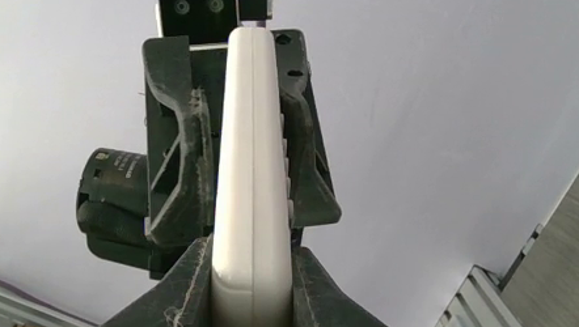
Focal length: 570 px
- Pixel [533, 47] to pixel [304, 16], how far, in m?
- ~0.267 m
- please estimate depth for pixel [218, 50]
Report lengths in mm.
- About 278 mm.
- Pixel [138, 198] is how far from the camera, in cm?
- Roughly 32.2 cm from the viewpoint.
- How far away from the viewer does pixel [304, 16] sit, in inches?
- I'd estimate 25.8 in.
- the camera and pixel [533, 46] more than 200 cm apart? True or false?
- false
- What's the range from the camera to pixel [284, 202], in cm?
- Somewhere near 13.3 cm.
